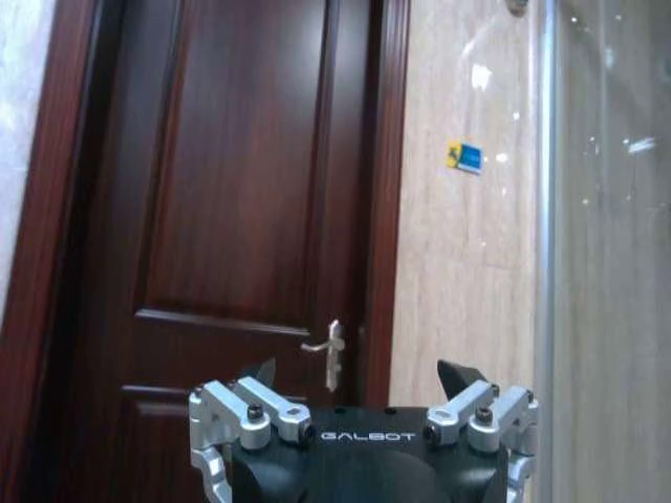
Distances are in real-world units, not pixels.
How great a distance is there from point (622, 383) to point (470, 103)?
0.810m

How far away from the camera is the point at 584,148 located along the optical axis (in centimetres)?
119.9

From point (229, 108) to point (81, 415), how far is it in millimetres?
656

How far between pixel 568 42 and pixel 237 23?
1.126 metres

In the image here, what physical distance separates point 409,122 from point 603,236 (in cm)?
70.1

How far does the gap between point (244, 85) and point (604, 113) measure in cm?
127.4

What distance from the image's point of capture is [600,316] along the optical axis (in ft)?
3.458

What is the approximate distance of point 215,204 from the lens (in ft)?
2.931

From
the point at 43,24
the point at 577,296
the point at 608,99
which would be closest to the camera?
the point at 43,24

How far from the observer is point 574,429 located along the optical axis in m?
1.022

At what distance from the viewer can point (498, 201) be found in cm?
106.5

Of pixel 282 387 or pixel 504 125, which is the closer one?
pixel 282 387

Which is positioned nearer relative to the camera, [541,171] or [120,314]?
[120,314]

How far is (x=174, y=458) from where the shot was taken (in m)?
0.810

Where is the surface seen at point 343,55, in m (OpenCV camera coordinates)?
(0.006, -0.457, 1.050)

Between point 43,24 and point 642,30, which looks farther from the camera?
point 642,30

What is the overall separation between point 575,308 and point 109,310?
1325 mm

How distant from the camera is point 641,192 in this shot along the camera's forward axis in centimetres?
118.0

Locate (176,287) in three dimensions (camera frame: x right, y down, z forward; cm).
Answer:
(-41.1, 6.6, 84.6)

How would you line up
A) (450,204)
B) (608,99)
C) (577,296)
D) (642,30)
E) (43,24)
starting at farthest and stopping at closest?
(642,30), (608,99), (577,296), (450,204), (43,24)

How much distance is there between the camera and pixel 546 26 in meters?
1.175

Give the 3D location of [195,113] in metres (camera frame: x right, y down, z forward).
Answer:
(-0.385, -0.275, 0.897)

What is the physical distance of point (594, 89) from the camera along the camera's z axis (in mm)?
1251
